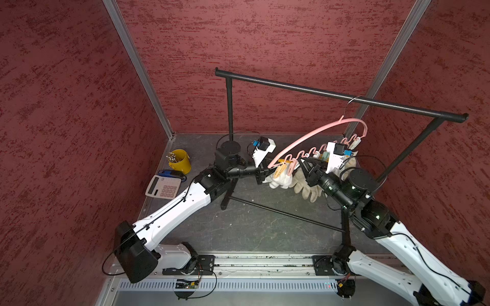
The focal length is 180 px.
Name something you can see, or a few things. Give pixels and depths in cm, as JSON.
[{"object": "blue stapler", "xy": [177, 174], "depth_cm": 97.5}, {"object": "pink calculator", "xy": [166, 185], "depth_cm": 96.3}, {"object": "yellow cup", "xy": [179, 160], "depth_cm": 94.6}]
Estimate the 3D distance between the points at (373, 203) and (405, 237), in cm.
9.2
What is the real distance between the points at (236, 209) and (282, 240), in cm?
25.2
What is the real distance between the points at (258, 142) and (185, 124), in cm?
83.6
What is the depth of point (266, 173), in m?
0.550
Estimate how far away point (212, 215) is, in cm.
88.9
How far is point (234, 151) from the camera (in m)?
0.504
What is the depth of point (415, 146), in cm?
51.0
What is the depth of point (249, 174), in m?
0.574
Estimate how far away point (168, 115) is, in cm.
116.0
